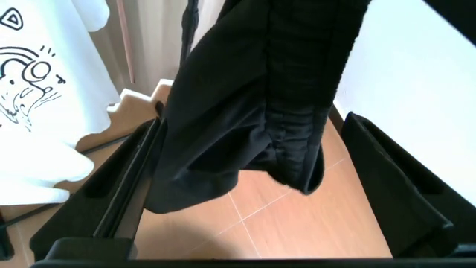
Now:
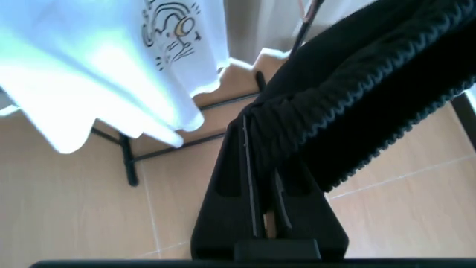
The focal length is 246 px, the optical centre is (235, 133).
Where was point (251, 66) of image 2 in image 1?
[150, 97]
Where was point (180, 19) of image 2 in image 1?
[26, 64]
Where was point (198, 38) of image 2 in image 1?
[62, 81]
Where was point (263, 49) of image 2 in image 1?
[161, 80]
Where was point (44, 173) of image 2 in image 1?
out of view
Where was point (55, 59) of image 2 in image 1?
out of view
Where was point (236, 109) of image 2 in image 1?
hidden
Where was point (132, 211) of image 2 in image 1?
out of view
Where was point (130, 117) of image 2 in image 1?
out of view
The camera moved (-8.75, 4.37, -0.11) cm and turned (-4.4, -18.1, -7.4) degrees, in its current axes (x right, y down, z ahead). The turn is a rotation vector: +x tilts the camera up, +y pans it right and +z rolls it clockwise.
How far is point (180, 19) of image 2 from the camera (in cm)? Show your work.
In image 1: (26, 64)
Lens distortion: small
Corrected for the turn = (26, 64) rotated by (4.4, 18.1, 7.4) degrees = (140, 39)
Parallax in x = 140 - 180 = -40 px
Pixels from centre = 140 - 235 = -95 px
Depth = (focal length × move right - pixels from centre × move ahead) / parallax = (246 × (-8.75) - (-95) × (-0.11)) / (-40) = (-2152.5 - 10.45) / (-40) = -2162.95 / (-40) = 54.1 cm
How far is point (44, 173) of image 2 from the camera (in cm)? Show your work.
In image 1: out of view, so can't triangulate
Depth ≈ 118.6 cm
